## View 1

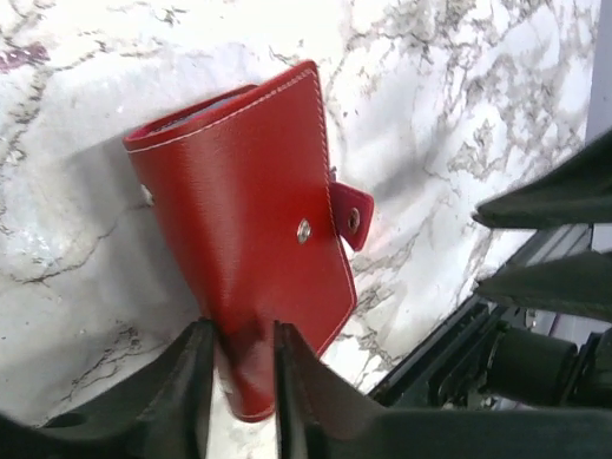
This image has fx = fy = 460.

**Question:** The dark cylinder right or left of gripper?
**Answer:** Right.

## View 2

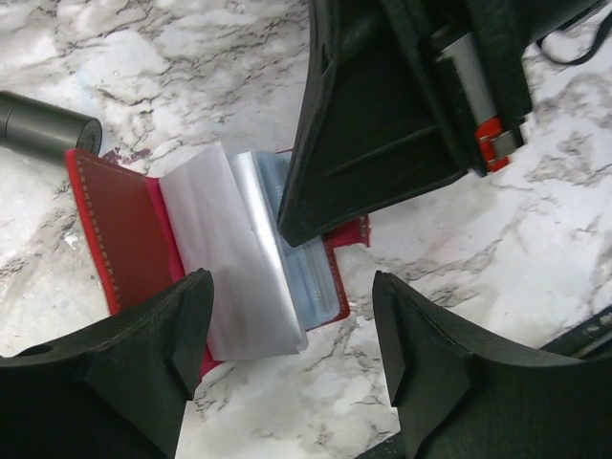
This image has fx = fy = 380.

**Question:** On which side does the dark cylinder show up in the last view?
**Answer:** Left.

